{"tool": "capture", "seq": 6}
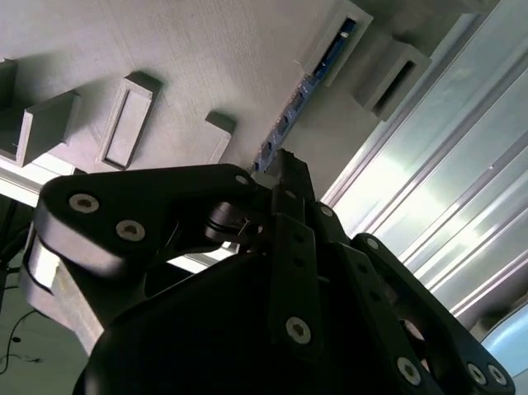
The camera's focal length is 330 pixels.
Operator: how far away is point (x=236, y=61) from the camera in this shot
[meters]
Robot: 0.175m
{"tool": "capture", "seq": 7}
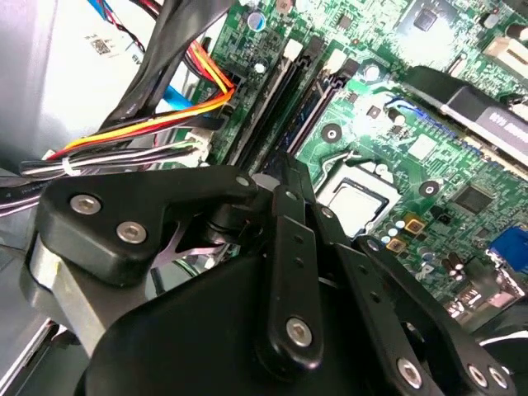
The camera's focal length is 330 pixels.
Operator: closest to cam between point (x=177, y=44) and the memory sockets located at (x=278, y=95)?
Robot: Point (x=177, y=44)
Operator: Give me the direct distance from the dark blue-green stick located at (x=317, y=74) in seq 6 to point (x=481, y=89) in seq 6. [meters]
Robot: 0.106m
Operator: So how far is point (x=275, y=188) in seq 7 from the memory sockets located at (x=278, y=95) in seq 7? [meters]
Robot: 0.066m
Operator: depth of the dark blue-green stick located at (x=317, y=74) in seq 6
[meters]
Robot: 0.157m
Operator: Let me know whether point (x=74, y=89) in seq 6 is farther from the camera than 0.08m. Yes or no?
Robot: Yes
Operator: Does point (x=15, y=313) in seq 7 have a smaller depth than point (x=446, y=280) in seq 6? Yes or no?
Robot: Yes
